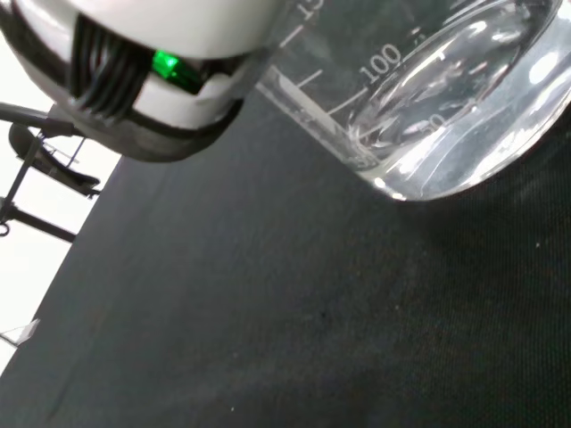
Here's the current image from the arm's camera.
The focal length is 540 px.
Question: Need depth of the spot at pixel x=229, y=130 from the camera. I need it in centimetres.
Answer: approx. 32.8 cm

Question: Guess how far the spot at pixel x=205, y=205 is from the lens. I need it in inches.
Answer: approx. 11.3 in

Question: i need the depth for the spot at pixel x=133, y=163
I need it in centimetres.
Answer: approx. 54.3 cm

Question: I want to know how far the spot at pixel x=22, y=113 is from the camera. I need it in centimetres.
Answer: approx. 58.9 cm

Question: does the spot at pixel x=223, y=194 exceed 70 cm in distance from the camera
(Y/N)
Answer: N

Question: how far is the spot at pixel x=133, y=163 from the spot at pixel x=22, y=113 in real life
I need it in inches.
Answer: approx. 5.9 in

